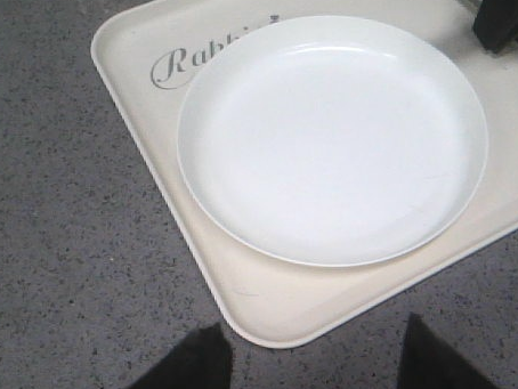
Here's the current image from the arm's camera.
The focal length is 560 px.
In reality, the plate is 18.4 cm wide.
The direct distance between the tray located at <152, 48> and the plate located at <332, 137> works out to 14.6 cm.
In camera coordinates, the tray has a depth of 39.0 cm.
